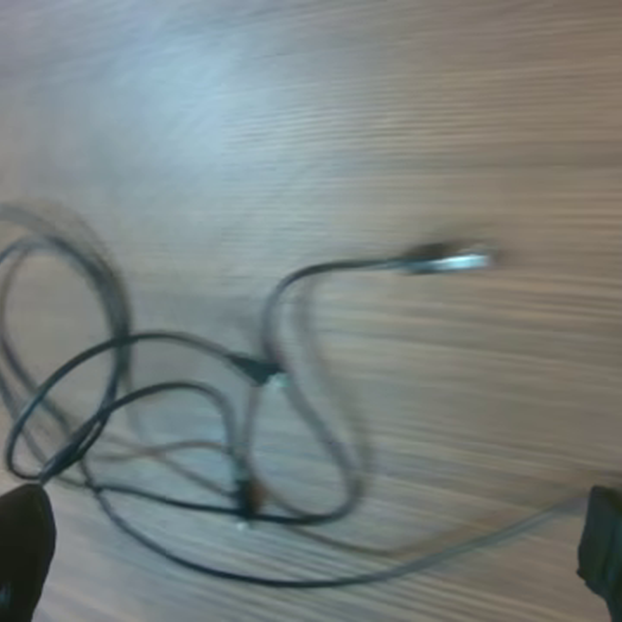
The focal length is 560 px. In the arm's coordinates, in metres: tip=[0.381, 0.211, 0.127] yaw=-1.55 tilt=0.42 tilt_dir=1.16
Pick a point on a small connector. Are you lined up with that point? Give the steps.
Small connector: pixel (432, 258)
Spot straight below the gripper: (461, 316)
Offset right in the picture ≈ -0.013 m
Offset up in the picture ≈ 0.022 m
Picture right, in the arm's axes = (cos(yaw), sin(yaw)) = (cos(-1.55), sin(-1.55)) = (0.021, -1.000)
Picture up, in the arm's axes = (-sin(yaw), cos(yaw)) = (1.000, 0.021)
Move = offset right * picture right + offset up * picture up = -0.013 * (0.021, -1.000) + 0.022 * (1.000, 0.021) = (0.022, 0.013) m
New position = tip + move = (0.381, 0.211) + (0.022, 0.013) = (0.403, 0.224) m
Length of the move = sqrt(0.022^2 + 0.013^2) = 0.026 m
Lined up (within 0.02 m)? 0.026 >= 0.02, so no
